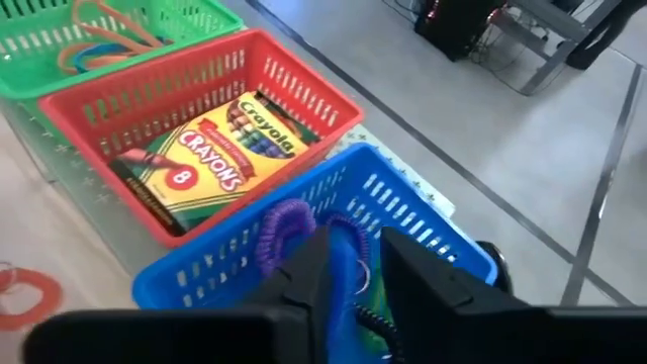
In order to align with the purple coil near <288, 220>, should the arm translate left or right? Left.
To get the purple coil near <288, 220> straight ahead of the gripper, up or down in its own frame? Down.
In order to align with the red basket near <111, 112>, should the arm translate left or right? Left.
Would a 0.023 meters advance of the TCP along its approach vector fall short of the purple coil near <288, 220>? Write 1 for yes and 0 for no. 1
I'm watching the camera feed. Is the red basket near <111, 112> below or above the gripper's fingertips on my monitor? Above.
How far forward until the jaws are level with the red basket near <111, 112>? ~9.3 centimeters.
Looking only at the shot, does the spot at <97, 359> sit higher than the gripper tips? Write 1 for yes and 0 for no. 0.
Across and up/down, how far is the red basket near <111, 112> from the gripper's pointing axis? 13.8 centimeters left and 2.6 centimeters up.
